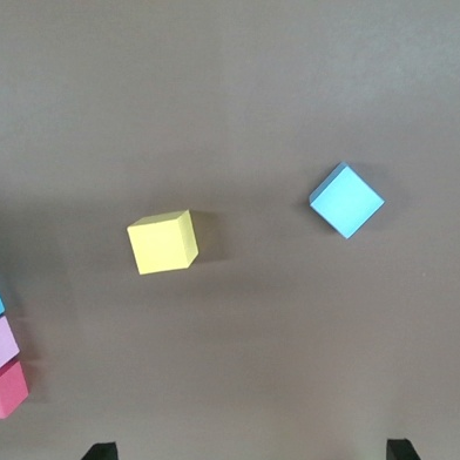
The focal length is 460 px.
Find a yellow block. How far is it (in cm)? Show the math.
Position in the image: (164, 243)
Opposite edges: (133, 248), (194, 237)
Apparent size = √((194 − 133)² + (248 − 237)²) = 62 px
Physical size ≈ 7.5 cm
Distance = focal length × physical size / apparent size = 460 × 7.5 / 62 = 55.6 cm
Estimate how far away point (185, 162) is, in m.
0.566
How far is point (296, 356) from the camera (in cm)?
65.3
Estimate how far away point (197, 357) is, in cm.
66.2
